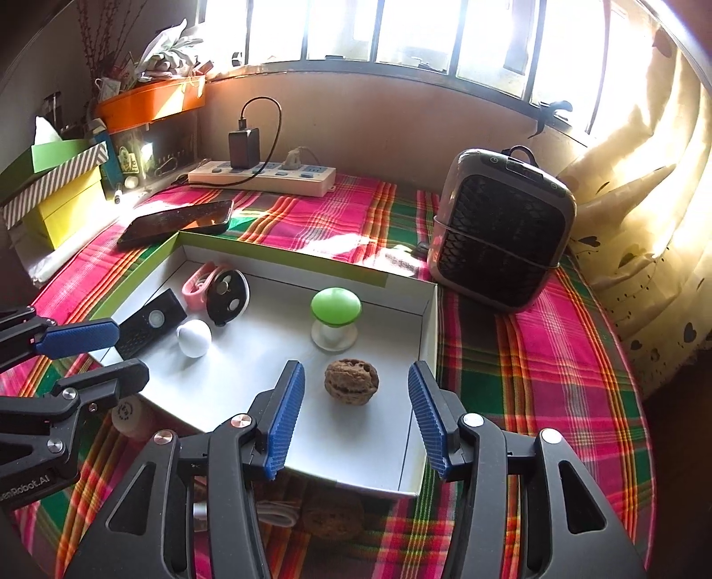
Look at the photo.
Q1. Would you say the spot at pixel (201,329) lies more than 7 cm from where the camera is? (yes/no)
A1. Yes

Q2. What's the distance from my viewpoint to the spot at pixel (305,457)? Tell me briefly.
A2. I'd say 13.3 cm.

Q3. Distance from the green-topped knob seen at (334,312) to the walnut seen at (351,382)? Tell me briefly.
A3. Approximately 4.7 cm.

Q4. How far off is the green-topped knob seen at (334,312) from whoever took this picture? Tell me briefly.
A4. It's about 17.1 cm away.

